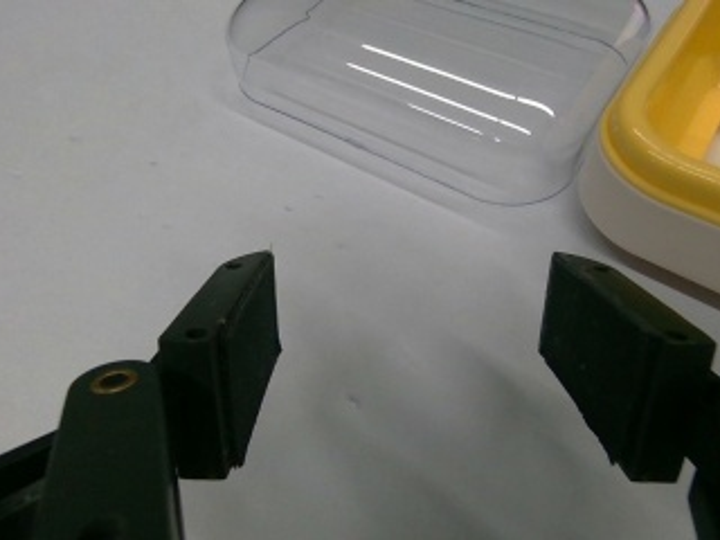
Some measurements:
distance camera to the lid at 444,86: 18 centimetres
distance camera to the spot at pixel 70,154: 17 centimetres
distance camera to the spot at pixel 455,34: 19 centimetres
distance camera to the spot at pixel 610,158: 11 centimetres
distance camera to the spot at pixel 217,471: 7 centimetres
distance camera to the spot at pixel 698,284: 12 centimetres
